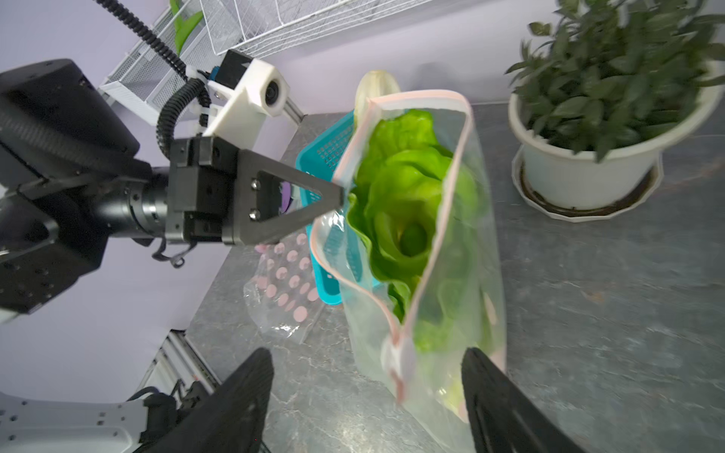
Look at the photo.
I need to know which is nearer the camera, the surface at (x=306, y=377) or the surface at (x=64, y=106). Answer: the surface at (x=64, y=106)
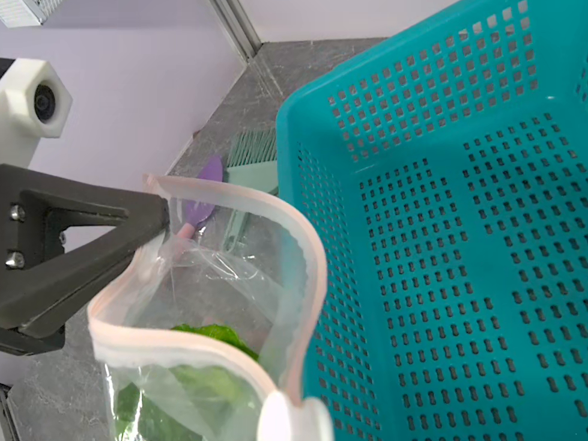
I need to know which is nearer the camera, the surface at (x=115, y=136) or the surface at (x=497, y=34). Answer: the surface at (x=497, y=34)
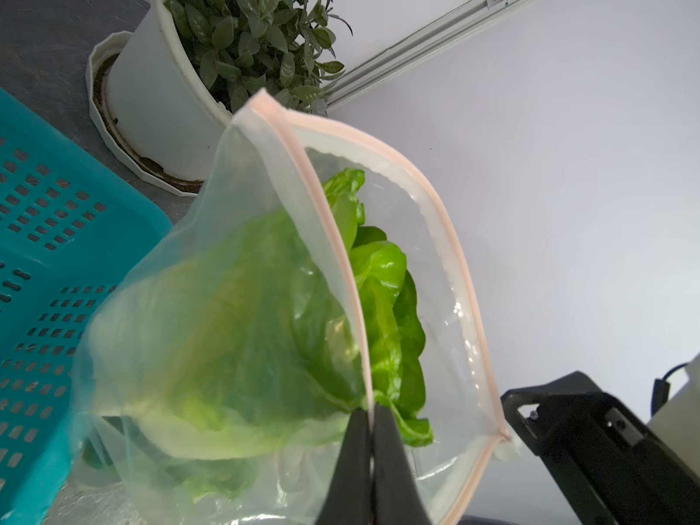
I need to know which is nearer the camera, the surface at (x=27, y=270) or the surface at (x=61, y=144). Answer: the surface at (x=61, y=144)
